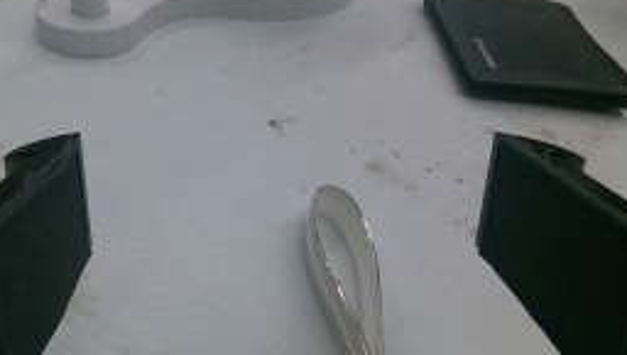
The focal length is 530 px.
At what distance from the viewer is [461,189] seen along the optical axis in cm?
25.1

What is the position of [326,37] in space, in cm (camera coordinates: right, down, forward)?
(0.7, -8.6, 33.1)

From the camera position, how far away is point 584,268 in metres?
0.086

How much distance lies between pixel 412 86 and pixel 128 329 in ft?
0.677

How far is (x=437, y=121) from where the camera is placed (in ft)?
0.942

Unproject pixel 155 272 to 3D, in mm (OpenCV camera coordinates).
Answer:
(-56, 34, 184)

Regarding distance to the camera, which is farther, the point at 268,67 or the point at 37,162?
the point at 268,67

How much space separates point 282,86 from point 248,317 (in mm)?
140

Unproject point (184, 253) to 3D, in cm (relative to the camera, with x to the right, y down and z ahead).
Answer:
(-4.8, 2.8, 19.2)

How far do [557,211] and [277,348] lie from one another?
0.109 metres

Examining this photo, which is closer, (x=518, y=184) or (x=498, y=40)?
(x=518, y=184)

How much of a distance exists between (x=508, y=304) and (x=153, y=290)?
0.130m

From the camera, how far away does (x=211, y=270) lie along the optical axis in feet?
0.622

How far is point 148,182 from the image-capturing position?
21.3 cm

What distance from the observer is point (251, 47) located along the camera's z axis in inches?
11.98

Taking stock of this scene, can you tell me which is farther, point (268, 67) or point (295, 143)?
point (268, 67)

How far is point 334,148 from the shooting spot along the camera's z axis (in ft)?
0.835

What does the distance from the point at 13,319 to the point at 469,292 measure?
0.565ft

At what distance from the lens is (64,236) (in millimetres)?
88

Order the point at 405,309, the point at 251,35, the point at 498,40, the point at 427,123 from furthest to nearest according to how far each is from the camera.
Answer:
the point at 498,40
the point at 251,35
the point at 427,123
the point at 405,309

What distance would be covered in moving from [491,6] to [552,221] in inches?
12.34

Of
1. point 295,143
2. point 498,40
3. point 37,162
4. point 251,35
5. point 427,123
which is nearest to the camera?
point 37,162

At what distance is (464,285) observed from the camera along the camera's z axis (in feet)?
0.693
